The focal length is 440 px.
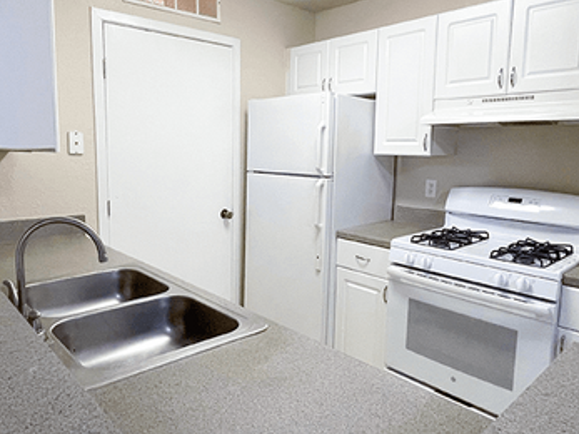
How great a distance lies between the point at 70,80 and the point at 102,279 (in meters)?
1.15

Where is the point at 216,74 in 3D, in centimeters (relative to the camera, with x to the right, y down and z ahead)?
(-46, -89, 268)

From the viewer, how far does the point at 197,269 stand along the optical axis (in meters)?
2.77

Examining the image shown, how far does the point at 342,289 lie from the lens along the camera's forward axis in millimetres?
2500

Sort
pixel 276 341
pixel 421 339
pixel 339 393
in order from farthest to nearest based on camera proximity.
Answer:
pixel 421 339, pixel 276 341, pixel 339 393

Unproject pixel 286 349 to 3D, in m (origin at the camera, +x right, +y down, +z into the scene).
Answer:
(-0.01, 0.29, 0.99)

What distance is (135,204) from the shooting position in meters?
2.46

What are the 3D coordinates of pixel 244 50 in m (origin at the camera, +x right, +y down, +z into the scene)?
(-0.30, -1.09, 2.82)

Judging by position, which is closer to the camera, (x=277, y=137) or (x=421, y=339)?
(x=421, y=339)

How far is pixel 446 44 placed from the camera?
2227 millimetres

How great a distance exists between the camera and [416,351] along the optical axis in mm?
2128

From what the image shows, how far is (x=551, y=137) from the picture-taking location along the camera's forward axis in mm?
2262

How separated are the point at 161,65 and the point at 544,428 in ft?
8.01

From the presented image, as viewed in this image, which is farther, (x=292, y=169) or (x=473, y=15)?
(x=292, y=169)

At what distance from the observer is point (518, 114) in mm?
1990

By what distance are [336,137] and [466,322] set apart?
1.11 metres

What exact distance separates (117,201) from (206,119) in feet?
2.40

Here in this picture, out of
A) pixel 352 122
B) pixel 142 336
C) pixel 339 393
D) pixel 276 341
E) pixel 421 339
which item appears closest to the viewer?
pixel 339 393

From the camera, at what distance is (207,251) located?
2.80 metres

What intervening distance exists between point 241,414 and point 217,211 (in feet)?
7.02

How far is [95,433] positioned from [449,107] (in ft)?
7.26

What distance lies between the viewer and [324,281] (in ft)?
8.26
